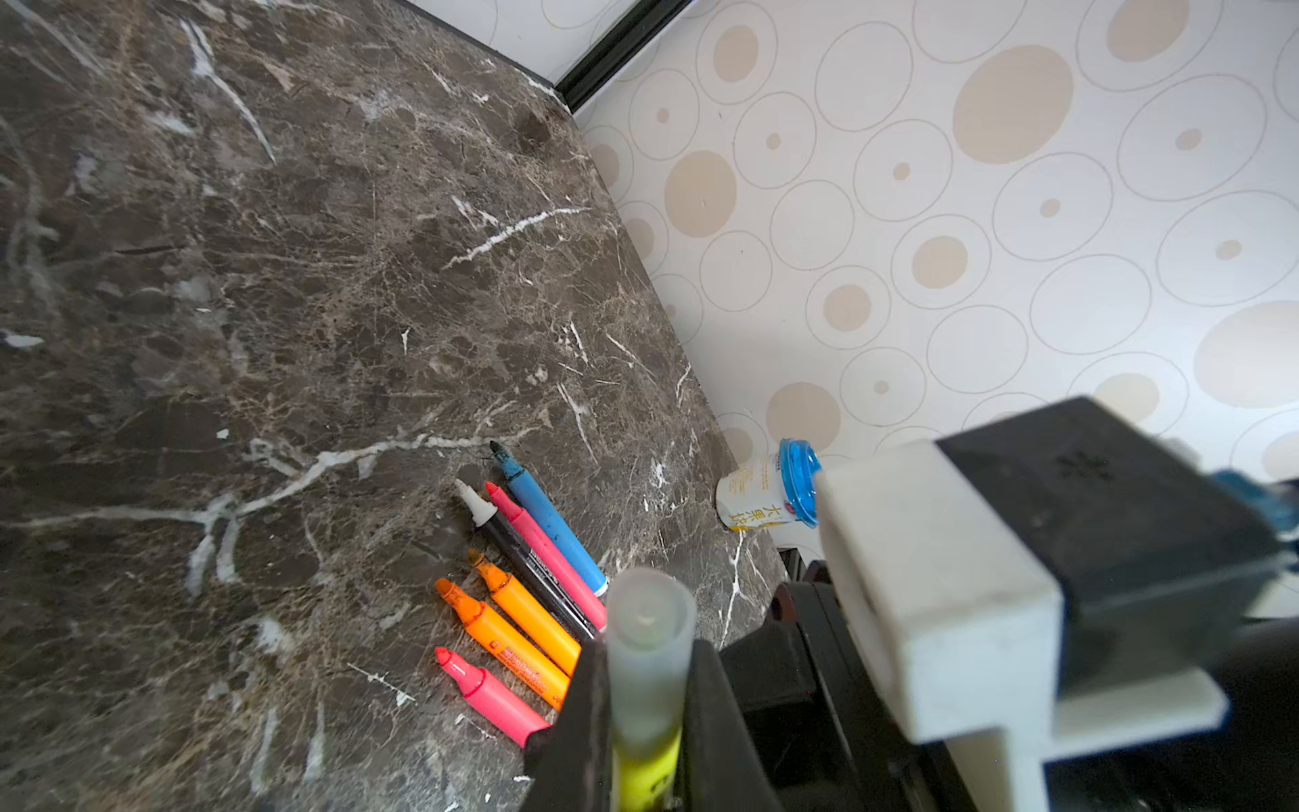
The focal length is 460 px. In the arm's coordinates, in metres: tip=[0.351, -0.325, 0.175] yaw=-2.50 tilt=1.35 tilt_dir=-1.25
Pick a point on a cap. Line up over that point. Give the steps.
Cap: at (650, 618)
Going straight down, the gripper lands at: (296, 736)
Error right in the picture ≈ -0.022 m, ignoring height (the point only appears right of the landing spot because of the viewpoint)
Error up in the picture ≈ 0.000 m
Picture right, in the arm's axes = (cos(yaw), sin(yaw)) = (cos(-2.50), sin(-2.50)) = (-0.801, -0.598)
Picture up, in the arm's axes = (-sin(yaw), cos(yaw)) = (0.598, -0.801)
Move = error right * picture right + error up * picture up = -0.022 * (-0.801, -0.598) + 0.000 * (0.598, -0.801) = (0.018, 0.013) m
Goal = tip + move = (0.351, -0.325) + (0.018, 0.013) = (0.369, -0.312) m
Length of the move = sqrt(0.018^2 + 0.013^2) = 0.022 m
Lined up before the move (within 0.02 m)? 0.022 >= 0.02, so no
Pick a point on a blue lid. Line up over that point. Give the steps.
Blue lid: at (800, 482)
Going straight down, the gripper lands at: (296, 736)
Error right in the picture ≈ 0.345 m
Error up in the picture ≈ 0.233 m
Picture right, in the arm's axes = (cos(yaw), sin(yaw)) = (cos(-2.50), sin(-2.50)) = (-0.801, -0.598)
Picture up, in the arm's axes = (-sin(yaw), cos(yaw)) = (0.598, -0.801)
Move = error right * picture right + error up * picture up = 0.345 * (-0.801, -0.598) + 0.233 * (0.598, -0.801) = (-0.137, -0.393) m
Goal = tip + move = (0.351, -0.325) + (-0.137, -0.393) = (0.214, -0.718) m
Length of the move = sqrt((-0.137)^2 + (-0.393)^2) = 0.416 m
Lined up before the move (within 0.02 m)? 0.416 >= 0.02, so no
